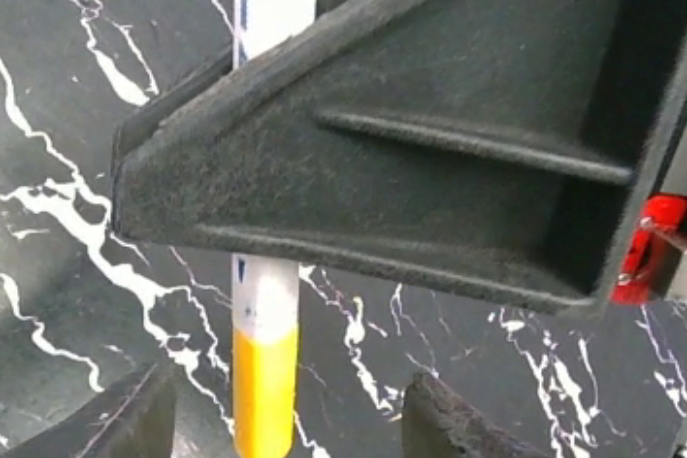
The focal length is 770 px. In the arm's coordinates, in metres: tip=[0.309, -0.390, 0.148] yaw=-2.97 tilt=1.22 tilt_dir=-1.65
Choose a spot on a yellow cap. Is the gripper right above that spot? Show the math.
Yellow cap: pixel (264, 367)
Where the gripper would land: (283, 387)
Offset right in the image ≈ -0.006 m
Offset up in the image ≈ 0.003 m
Image right, in the arm's axes = (cos(yaw), sin(yaw)) = (cos(-2.97), sin(-2.97)) = (-0.985, -0.171)
Image up, in the arm's axes = (-sin(yaw), cos(yaw)) = (0.171, -0.985)
Move = offset right * image right + offset up * image up = -0.006 * (-0.985, -0.171) + 0.003 * (0.171, -0.985) = (0.006, -0.002) m
Goal = tip + move = (0.309, -0.390) + (0.006, -0.002) = (0.315, -0.392) m
Distance to move = sqrt(0.006^2 + (-0.002)^2) = 0.006 m
Lined up (within 0.02 m)? 0.006 < 0.02, so yes
